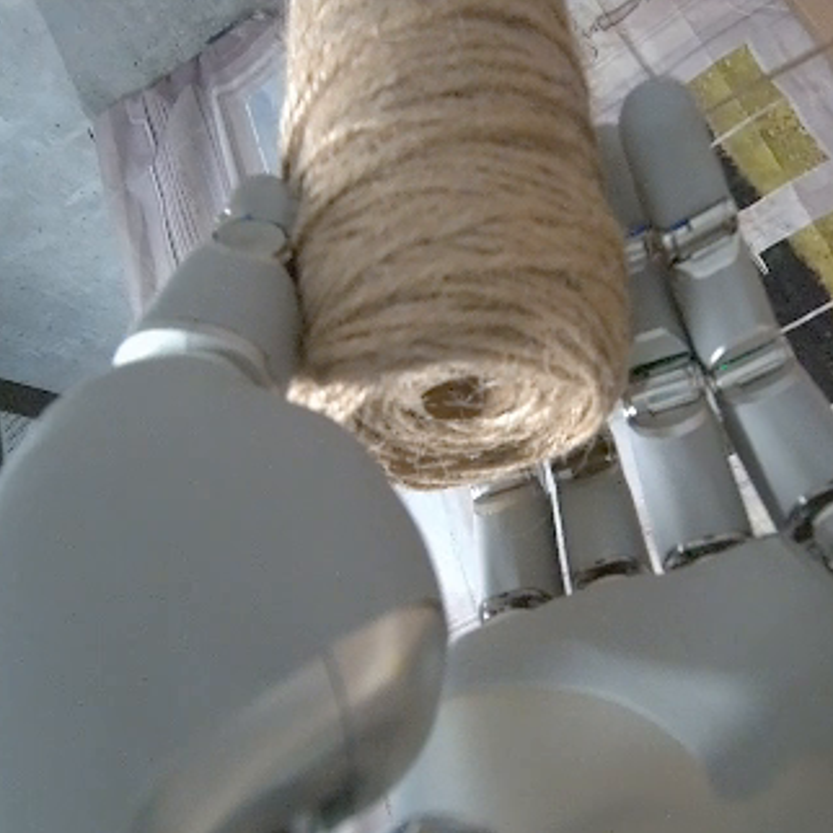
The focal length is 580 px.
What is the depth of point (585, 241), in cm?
9.1
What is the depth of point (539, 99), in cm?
9.4
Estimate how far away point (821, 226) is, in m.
0.529
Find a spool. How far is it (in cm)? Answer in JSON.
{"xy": [435, 208], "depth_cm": 8.6}
